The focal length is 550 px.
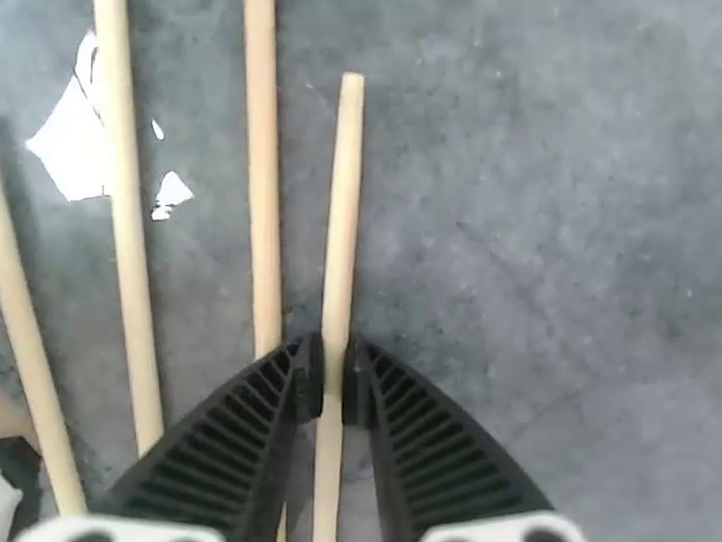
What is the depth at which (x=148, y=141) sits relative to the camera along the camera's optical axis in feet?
0.422

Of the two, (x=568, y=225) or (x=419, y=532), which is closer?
(x=419, y=532)

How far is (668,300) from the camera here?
13.3cm

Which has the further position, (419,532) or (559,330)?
(559,330)

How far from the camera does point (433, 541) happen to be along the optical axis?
0.075 meters

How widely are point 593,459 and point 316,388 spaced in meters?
0.077

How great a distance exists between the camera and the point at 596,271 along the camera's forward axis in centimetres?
13.1

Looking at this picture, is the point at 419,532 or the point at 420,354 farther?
the point at 420,354

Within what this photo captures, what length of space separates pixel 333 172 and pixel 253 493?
2.80 inches

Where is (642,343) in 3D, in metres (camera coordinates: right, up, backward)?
(0.069, -0.018, -0.135)

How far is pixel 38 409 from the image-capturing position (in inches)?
5.42

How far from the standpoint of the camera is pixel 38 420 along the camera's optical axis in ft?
0.454

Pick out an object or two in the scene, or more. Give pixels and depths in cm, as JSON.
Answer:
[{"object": "white scrap", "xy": [77, 153], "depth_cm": 12.9}]

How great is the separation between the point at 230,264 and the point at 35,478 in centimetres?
7.5

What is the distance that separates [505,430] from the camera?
14.3cm

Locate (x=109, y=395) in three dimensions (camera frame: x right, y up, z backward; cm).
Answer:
(-6.3, -3.1, -14.3)

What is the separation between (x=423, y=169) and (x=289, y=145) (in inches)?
1.24

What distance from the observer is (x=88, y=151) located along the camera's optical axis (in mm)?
129
